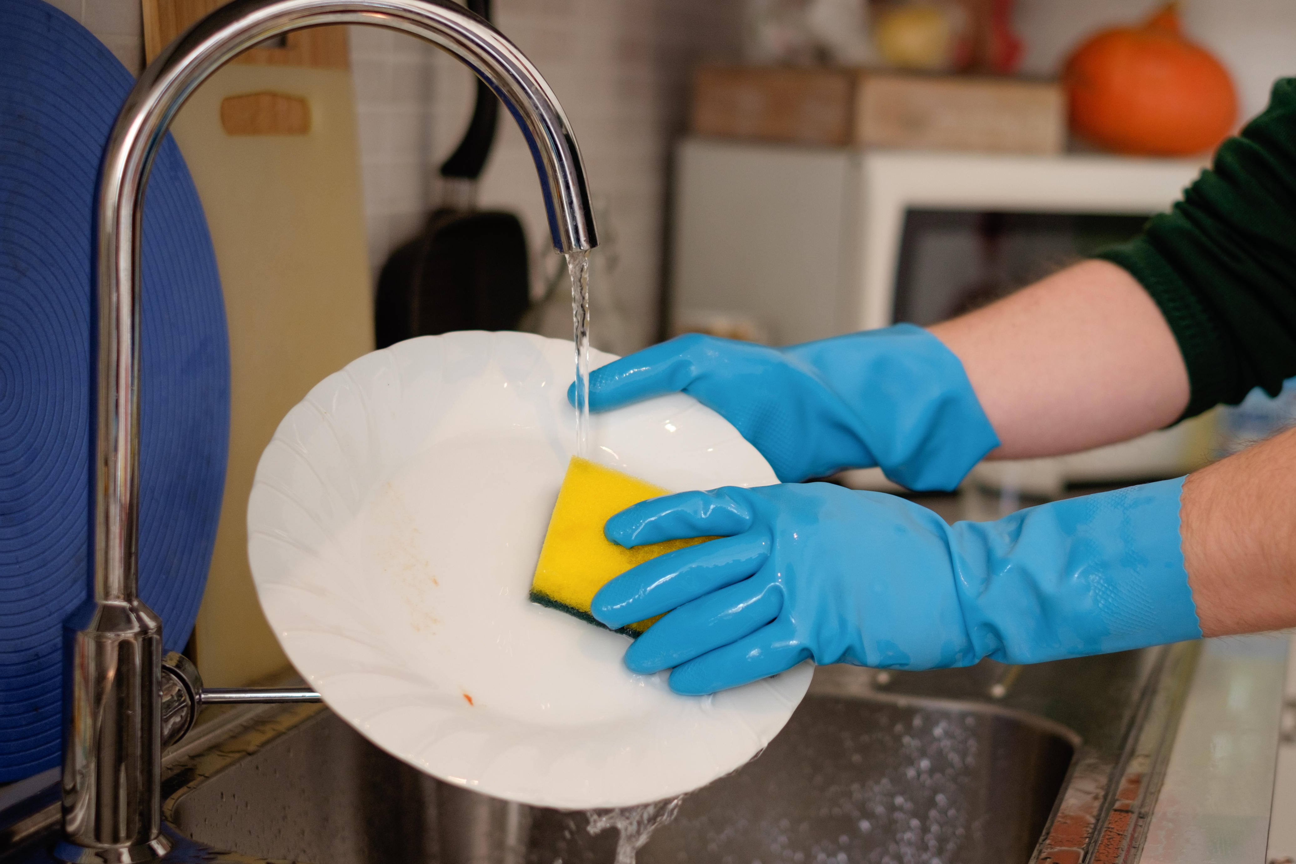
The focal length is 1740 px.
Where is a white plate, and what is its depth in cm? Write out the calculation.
Position in the image: (458, 569)
Endpoints: (314, 390), (687, 786)
Span in pixels = √((687 − 314)² + (786 − 390)²) = 544 px
True span ≈ 25.2 cm
Depth = focal length × true span ÷ span in pixels = 1740 × 25.2 ÷ 544 = 80.6 cm
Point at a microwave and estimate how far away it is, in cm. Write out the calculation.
Position in the image: (905, 254)
Endpoints: (671, 207), (1212, 421)
Span in pixels = √((1212 − 671)² + (421 − 207)²) = 582 px
True span ≈ 50.3 cm
Depth = focal length × true span ÷ span in pixels = 1740 × 50.3 ÷ 582 = 150.4 cm
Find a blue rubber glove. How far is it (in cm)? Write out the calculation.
Position in the image: (893, 582)
Endpoints: (598, 597), (1183, 571)
Span in pixels = √((1183 − 598)² + (597 − 571)²) = 586 px
True span ≈ 27.4 cm
Depth = focal length × true span ÷ span in pixels = 1740 × 27.4 ÷ 586 = 81.4 cm
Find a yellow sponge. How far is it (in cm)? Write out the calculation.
Position in the image: (587, 542)
Endpoints: (569, 613), (613, 469)
Span in pixels = √((613 − 569)² + (613 − 469)²) = 151 px
True span ≈ 7.1 cm
Depth = focal length × true span ÷ span in pixels = 1740 × 7.1 ÷ 151 = 81.8 cm
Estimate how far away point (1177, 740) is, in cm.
93.7
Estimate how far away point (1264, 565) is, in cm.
78.1
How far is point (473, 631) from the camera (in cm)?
81.8
